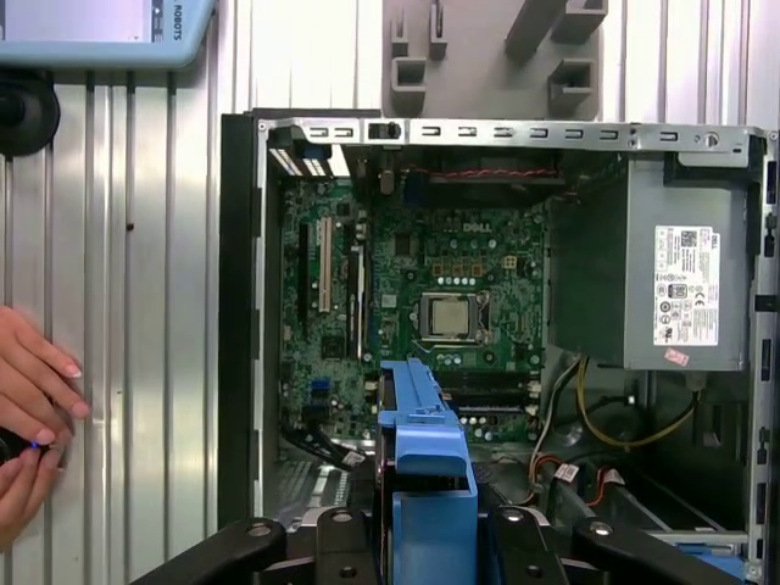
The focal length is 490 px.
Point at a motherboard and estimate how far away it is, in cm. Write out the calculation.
Location: (391, 279)
Endpoints: (283, 308), (543, 314)
Apparent span = sqrt((543 - 283)^2 + (314 - 308)^2) = 260 px
Actual span: about 24.6 cm
Distance from the camera = focal length * actual span / apparent span = 490 * 24.6 / 260 = 46.4 cm
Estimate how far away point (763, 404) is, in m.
0.306
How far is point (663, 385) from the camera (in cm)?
44.5
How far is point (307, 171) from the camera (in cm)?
42.6
